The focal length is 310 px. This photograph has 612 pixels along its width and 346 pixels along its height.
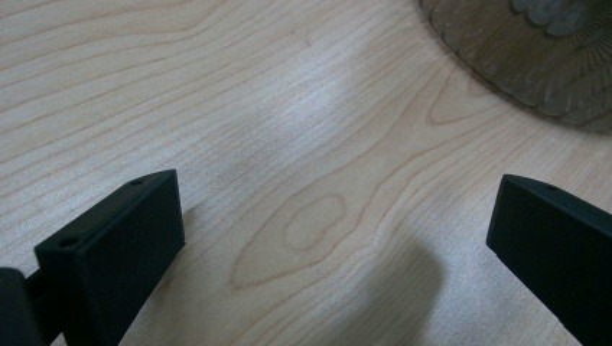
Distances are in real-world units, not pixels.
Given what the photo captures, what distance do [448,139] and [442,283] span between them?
57 millimetres

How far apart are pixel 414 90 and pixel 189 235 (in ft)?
0.351

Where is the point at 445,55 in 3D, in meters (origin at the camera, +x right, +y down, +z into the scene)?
(0.066, -0.056, 0.147)

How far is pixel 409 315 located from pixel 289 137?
71mm

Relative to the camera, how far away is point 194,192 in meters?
0.102

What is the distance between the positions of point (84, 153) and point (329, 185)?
8.2 centimetres

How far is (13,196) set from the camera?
0.304 ft

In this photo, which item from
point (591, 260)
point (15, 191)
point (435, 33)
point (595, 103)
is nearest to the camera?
point (591, 260)

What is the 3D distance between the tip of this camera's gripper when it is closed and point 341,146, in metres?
0.018

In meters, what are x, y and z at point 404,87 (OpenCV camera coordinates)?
(0.043, -0.037, 0.135)

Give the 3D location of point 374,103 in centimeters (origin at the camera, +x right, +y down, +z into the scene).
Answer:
(2.8, -2.9, 12.9)

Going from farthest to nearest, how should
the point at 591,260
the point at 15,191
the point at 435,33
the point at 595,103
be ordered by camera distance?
the point at 435,33 > the point at 595,103 > the point at 15,191 > the point at 591,260

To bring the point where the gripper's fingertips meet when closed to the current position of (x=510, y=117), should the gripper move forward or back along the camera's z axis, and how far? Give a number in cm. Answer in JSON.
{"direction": "forward", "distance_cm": 2.4}

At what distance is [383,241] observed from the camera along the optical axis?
105 mm

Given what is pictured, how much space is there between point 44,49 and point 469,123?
0.554 ft

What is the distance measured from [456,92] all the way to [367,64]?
0.042 meters

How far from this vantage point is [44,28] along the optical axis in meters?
0.119

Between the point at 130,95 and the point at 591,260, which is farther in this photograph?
the point at 130,95

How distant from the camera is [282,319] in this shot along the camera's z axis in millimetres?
91

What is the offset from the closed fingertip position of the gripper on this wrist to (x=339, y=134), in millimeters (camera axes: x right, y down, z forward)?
(3, -22, 6)

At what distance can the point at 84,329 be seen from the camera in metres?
0.056

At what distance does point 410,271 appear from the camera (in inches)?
4.02

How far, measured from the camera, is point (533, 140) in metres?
0.134

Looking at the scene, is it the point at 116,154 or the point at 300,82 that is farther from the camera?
the point at 300,82

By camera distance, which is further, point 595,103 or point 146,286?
point 595,103

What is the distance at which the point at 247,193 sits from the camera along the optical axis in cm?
10.5

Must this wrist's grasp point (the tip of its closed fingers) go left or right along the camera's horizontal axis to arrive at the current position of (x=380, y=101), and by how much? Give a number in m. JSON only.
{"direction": "right", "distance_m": 0.021}
